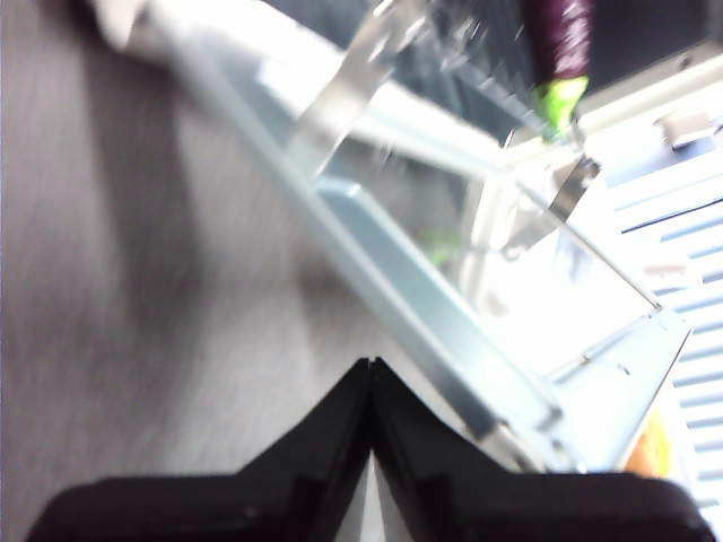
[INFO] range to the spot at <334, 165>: 138 millimetres.
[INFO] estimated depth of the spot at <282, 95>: 145 millimetres.
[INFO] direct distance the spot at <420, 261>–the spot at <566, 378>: 74 millimetres.
